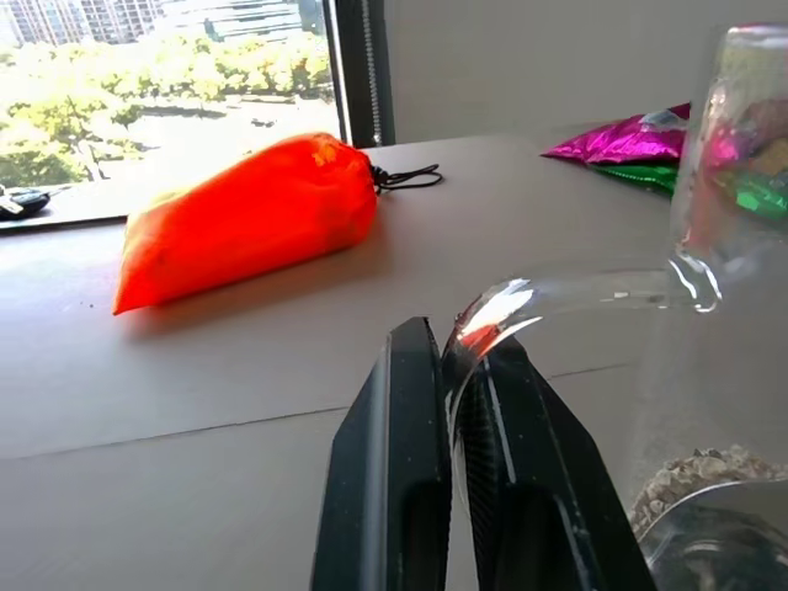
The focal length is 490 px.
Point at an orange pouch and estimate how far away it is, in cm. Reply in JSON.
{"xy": [299, 202], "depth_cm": 28.1}
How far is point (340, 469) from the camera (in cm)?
6.3
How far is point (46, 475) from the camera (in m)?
0.179
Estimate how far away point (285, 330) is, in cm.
24.9
